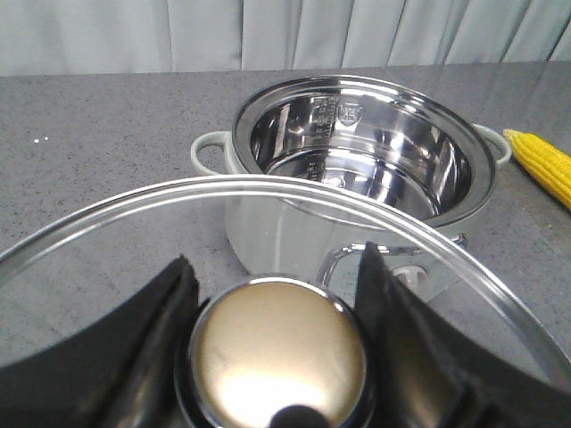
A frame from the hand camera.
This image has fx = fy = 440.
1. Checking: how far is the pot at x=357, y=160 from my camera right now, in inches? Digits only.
19.5
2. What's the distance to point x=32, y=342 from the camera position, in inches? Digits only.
14.0
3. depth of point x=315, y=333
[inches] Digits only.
3.8
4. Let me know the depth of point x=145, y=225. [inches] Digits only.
18.3
